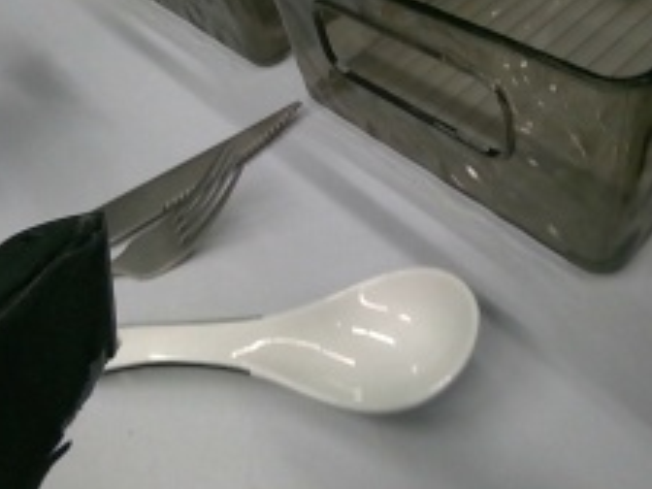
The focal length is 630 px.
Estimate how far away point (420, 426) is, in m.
0.173
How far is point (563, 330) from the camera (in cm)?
18.1
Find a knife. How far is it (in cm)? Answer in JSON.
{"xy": [129, 211], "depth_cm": 24.9}
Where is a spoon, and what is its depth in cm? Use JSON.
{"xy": [371, 347], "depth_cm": 18.1}
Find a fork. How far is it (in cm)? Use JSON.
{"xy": [158, 248], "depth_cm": 23.4}
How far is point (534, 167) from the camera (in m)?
0.175
